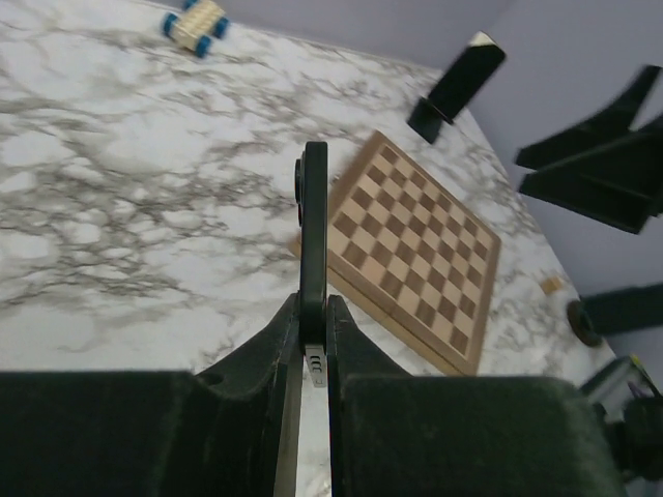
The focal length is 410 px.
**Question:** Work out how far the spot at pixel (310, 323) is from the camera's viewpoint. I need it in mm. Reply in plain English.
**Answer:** The estimated depth of the spot at pixel (310, 323) from the camera is 117 millimetres.

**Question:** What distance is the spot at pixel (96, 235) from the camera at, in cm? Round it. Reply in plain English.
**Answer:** Along the camera's viewing axis, the spot at pixel (96, 235) is 37 centimetres out.

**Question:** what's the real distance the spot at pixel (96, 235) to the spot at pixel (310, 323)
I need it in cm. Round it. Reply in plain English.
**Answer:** Between the spot at pixel (96, 235) and the spot at pixel (310, 323), the distance is 33 centimetres.

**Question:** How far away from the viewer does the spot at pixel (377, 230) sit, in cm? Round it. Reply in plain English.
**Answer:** From the lens, the spot at pixel (377, 230) is about 54 centimetres away.

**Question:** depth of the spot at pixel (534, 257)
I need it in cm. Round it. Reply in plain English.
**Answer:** The spot at pixel (534, 257) appears at a camera distance of 77 centimetres.

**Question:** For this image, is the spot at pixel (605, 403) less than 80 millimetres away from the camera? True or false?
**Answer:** True.

